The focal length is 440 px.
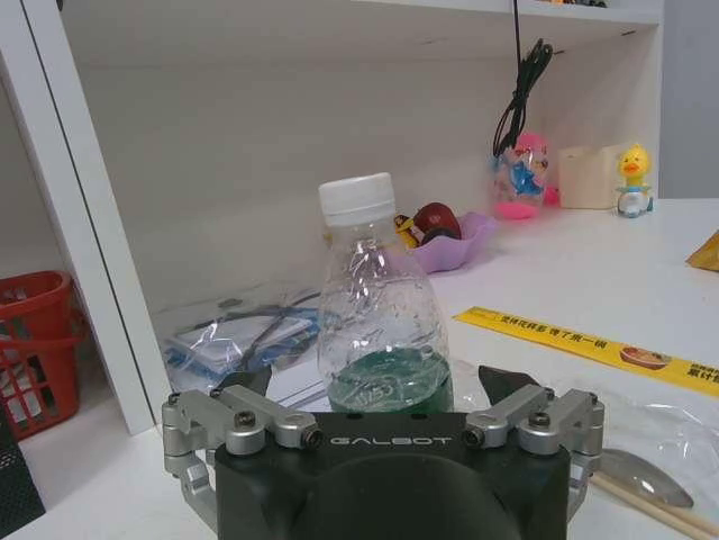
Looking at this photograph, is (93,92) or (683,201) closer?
(93,92)

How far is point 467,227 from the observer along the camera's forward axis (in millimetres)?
736

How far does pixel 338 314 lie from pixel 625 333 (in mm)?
320

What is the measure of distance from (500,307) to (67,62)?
1.451 feet

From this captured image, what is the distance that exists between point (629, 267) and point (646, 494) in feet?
1.310

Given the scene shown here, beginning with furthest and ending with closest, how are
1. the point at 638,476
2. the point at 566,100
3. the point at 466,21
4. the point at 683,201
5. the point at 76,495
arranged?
the point at 566,100
the point at 683,201
the point at 466,21
the point at 76,495
the point at 638,476

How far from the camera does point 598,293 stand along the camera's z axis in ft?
1.586

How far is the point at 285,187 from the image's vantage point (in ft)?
2.201

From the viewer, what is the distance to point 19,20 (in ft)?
0.909

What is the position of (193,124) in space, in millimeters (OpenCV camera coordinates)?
(-212, -197, 579)

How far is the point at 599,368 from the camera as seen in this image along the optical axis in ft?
1.110

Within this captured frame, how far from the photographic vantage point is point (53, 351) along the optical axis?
366mm

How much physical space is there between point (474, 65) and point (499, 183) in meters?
0.244

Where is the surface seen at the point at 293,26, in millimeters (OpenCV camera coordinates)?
(-65, -266, 469)

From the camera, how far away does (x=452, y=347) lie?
0.414m

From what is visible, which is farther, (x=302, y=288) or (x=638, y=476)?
(x=302, y=288)

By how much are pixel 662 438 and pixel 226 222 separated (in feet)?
1.781

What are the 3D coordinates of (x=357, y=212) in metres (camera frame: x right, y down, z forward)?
(0.001, -0.025, 0.180)

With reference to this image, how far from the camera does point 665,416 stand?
0.272 metres

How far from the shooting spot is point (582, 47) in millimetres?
919

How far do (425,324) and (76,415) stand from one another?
36.7cm

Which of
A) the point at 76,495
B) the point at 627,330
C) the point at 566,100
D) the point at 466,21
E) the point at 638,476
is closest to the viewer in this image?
the point at 638,476

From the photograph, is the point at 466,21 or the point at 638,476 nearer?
the point at 638,476
